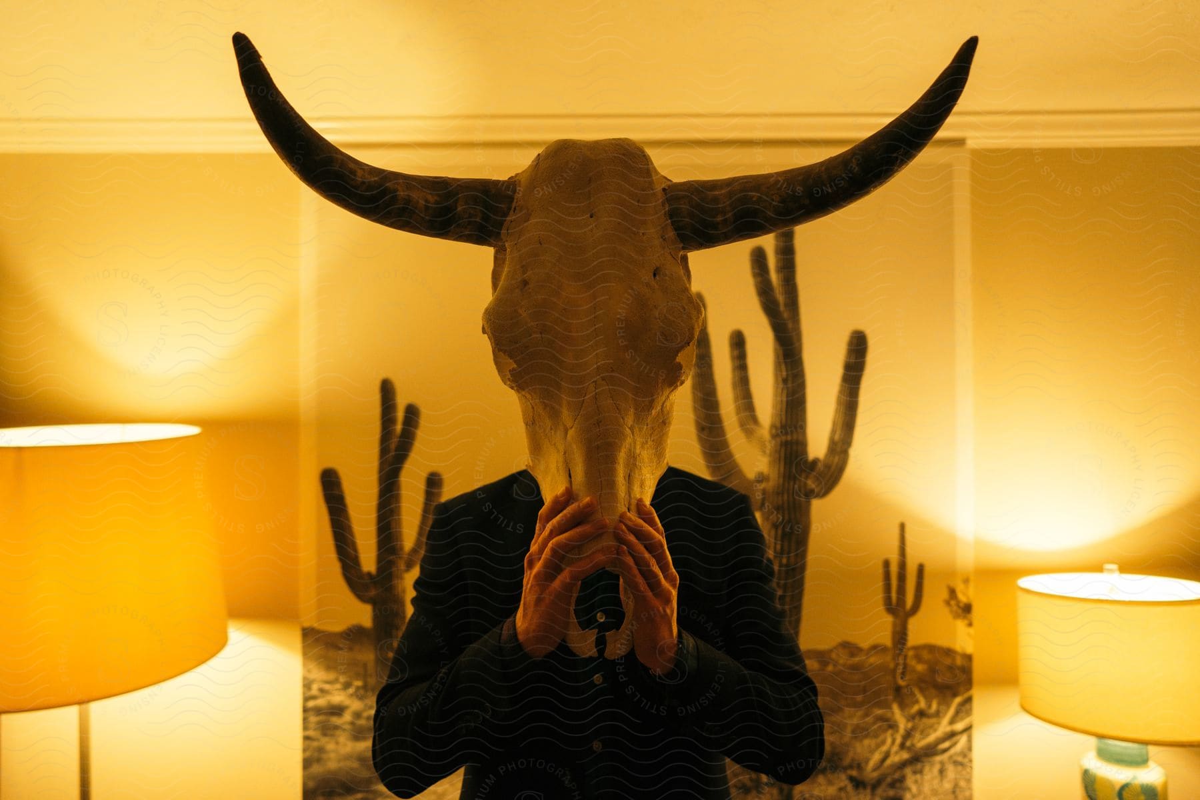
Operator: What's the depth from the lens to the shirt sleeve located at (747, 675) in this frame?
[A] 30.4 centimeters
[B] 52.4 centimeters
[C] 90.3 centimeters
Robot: C
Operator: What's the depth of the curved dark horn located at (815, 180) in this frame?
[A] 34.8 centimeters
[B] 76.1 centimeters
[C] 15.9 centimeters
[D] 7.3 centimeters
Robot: B
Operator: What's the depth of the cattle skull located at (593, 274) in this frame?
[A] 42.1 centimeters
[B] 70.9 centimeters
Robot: B
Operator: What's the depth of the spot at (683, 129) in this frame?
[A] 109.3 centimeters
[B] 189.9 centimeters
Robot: A
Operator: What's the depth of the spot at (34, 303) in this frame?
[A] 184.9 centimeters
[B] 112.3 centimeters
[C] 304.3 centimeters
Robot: B
